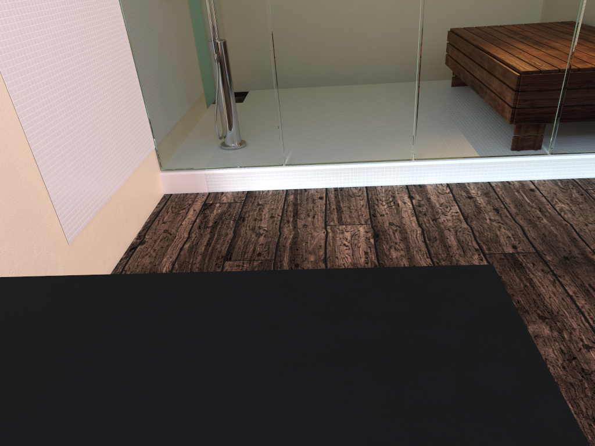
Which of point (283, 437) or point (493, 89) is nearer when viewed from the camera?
point (283, 437)

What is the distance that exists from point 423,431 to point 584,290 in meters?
1.71

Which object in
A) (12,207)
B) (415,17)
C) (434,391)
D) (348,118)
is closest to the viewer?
(434,391)

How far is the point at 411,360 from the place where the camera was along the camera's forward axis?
1.49ft

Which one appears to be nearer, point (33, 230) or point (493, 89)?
point (33, 230)

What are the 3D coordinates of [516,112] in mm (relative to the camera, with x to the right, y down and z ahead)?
(1075, -643, 2531)

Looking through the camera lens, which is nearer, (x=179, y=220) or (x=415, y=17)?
(x=415, y=17)

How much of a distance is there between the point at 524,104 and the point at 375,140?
2.41 ft

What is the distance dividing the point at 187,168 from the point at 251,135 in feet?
1.34

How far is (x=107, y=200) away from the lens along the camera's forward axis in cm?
212

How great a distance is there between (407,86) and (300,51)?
544 millimetres

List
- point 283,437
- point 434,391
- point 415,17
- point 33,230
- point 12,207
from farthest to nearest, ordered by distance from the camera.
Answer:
point 415,17
point 33,230
point 12,207
point 434,391
point 283,437

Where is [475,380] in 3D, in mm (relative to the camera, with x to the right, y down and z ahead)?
(149, 115, 431)

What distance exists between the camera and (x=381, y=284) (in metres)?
0.56

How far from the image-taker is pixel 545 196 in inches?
98.8

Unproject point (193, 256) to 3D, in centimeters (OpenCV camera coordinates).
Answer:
(-45, 6, 222)

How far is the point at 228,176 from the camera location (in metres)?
2.76

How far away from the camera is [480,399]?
1.36 feet

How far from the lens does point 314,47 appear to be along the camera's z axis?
242 centimetres

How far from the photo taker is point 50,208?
1703 millimetres

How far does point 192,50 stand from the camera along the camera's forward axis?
8.04 feet

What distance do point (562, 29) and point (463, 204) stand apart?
887mm

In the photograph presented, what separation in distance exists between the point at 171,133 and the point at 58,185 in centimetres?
101
